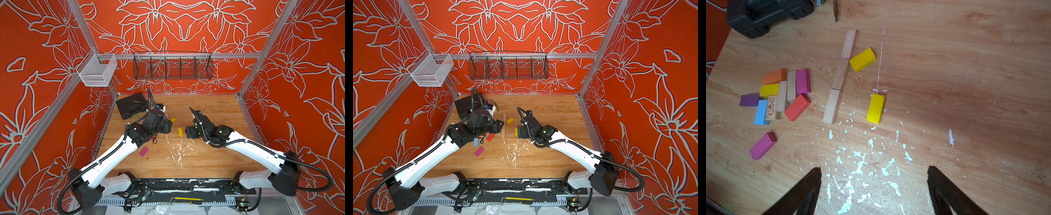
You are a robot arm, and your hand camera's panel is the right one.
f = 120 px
In which lateral direction, left or right, does the lone magenta block at x=763, y=146 sit relative to the gripper?
left
Looking at this photo, what's the depth of the lone magenta block at x=763, y=146?
29.2 centimetres
